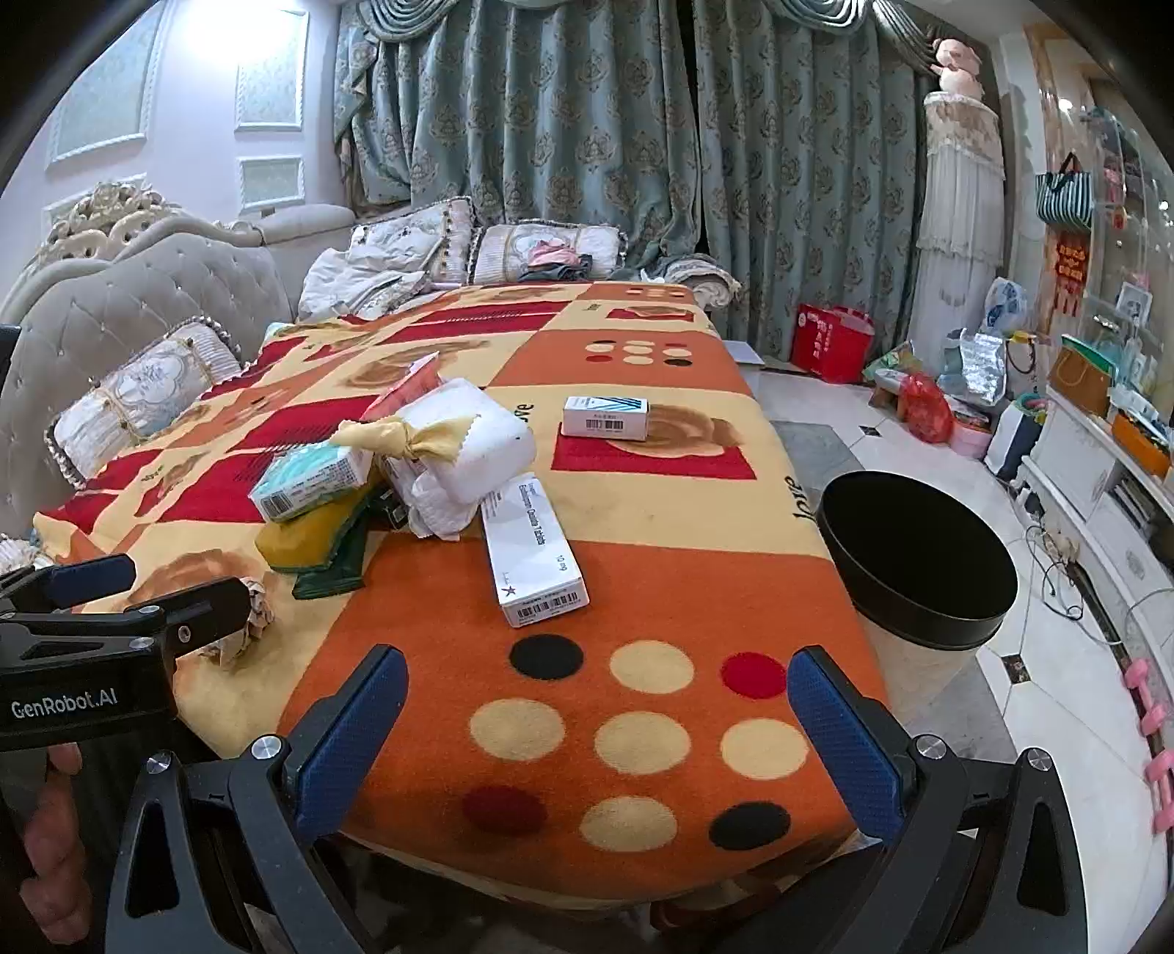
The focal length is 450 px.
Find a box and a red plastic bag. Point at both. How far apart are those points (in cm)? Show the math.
Box: at (536, 571), depth ≈ 23.3 cm
Red plastic bag: at (923, 409), depth ≈ 149.3 cm
Gap in the image plane ≈ 152.6 cm
Depth gap = 149.3 - 23.3 = 126.0 cm
Straight-line distance = sqrt(gap in the image plane^2 + depth gap^2) = sqrt(152.6^2 + 126.0^2) = 197.9 cm
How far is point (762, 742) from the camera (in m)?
0.18
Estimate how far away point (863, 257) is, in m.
1.78
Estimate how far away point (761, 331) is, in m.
2.10
